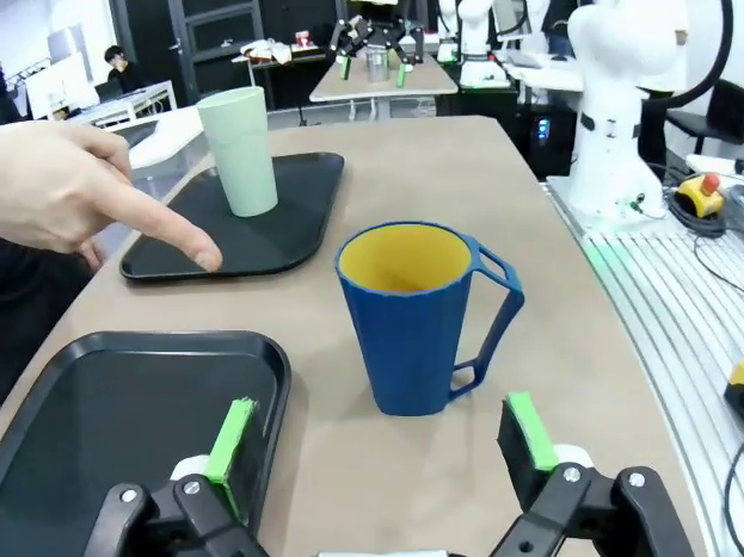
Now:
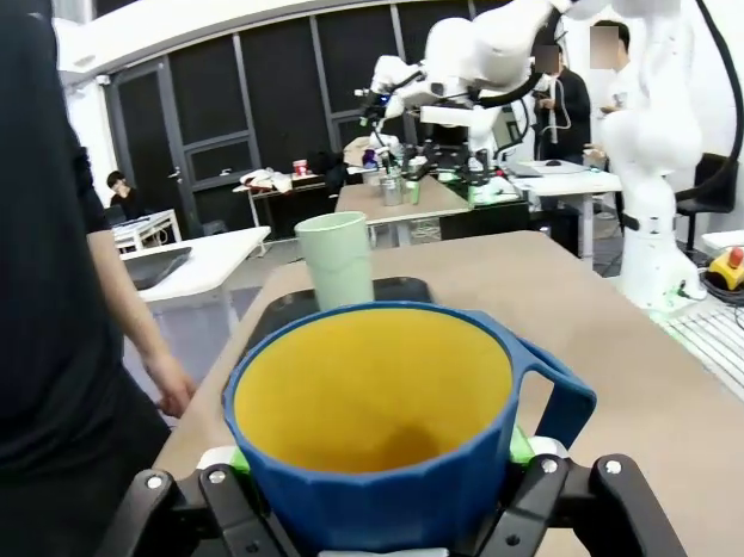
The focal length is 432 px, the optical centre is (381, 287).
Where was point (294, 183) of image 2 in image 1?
[293, 54]
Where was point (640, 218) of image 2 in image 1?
[597, 119]
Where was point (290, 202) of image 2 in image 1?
[289, 73]
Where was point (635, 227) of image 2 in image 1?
[591, 127]
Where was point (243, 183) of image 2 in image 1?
[242, 53]
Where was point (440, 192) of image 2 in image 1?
[433, 72]
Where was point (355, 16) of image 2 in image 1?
out of view
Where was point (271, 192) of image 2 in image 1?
[270, 63]
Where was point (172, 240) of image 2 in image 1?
[169, 110]
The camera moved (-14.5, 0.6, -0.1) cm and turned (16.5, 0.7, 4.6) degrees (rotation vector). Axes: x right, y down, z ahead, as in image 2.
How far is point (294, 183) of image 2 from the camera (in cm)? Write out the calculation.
In image 1: (293, 54)
Lens distortion: too large to triangulate
Estimated depth ≈ 393.6 cm
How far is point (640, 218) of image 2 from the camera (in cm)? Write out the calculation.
In image 1: (597, 119)
Lens distortion: too large to triangulate
Estimated depth ≈ 72.5 cm
